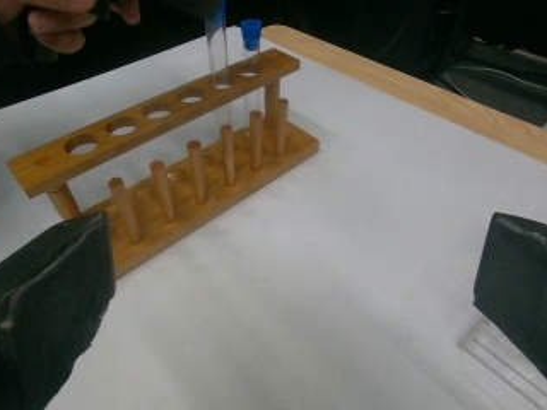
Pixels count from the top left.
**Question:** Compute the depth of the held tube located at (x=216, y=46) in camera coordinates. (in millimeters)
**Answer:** 271 mm

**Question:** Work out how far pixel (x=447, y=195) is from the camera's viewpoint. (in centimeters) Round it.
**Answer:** 34 cm

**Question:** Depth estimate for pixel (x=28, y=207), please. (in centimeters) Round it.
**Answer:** 32 cm

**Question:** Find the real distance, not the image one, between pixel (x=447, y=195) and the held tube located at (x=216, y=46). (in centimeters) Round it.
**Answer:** 23 cm

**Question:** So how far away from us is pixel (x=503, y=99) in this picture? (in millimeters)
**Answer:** 1613 mm

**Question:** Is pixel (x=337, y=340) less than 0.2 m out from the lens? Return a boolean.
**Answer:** false

